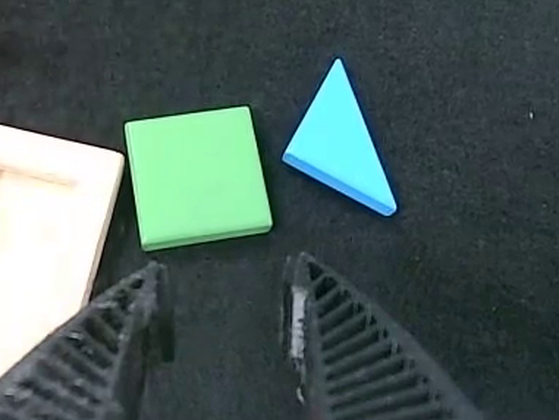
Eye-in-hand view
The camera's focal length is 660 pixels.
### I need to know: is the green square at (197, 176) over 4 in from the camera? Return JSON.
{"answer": true}

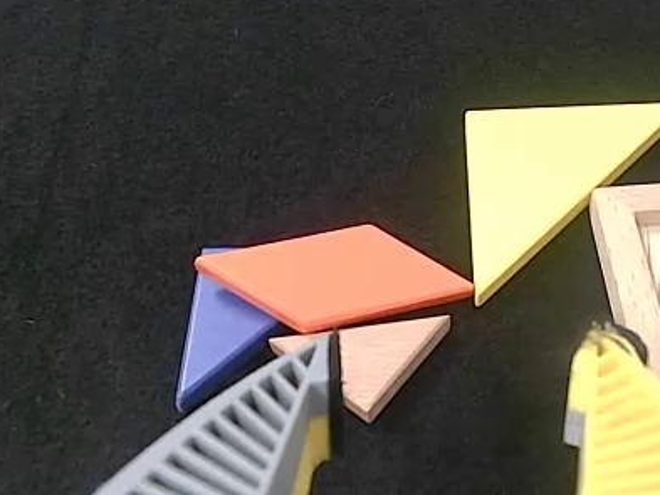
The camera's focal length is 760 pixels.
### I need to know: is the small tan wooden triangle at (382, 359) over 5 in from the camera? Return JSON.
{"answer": true}

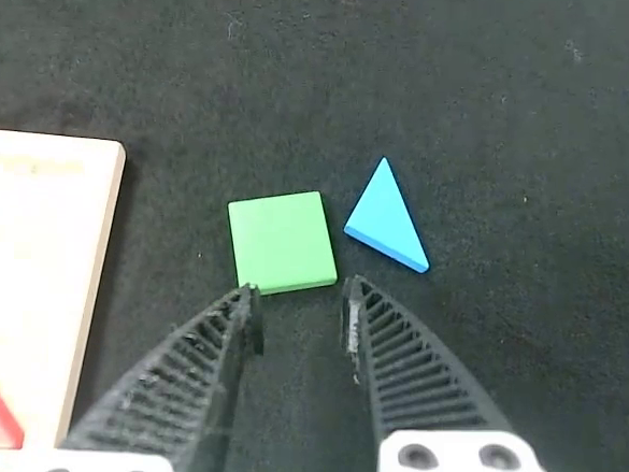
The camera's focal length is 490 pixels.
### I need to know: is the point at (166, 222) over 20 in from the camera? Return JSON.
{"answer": false}

